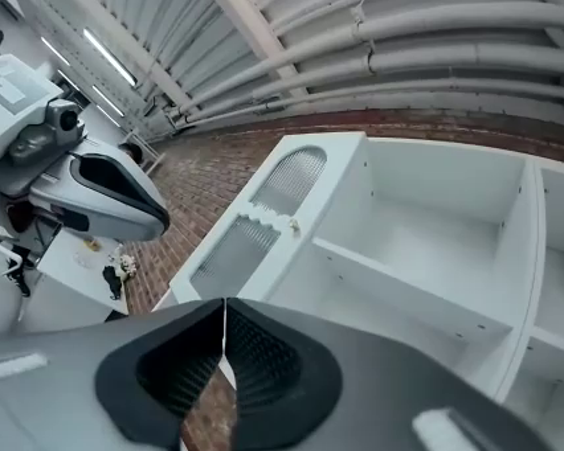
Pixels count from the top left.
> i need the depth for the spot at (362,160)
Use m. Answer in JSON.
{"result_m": 0.531}
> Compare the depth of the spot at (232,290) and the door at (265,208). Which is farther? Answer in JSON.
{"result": "door at (265,208)"}
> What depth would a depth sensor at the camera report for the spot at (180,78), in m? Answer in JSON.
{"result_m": 2.090}
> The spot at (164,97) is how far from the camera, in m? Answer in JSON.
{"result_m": 2.550}
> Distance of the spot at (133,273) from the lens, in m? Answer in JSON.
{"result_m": 1.226}
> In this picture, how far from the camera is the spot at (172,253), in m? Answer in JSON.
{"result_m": 1.175}
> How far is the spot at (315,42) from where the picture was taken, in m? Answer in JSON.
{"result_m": 0.798}
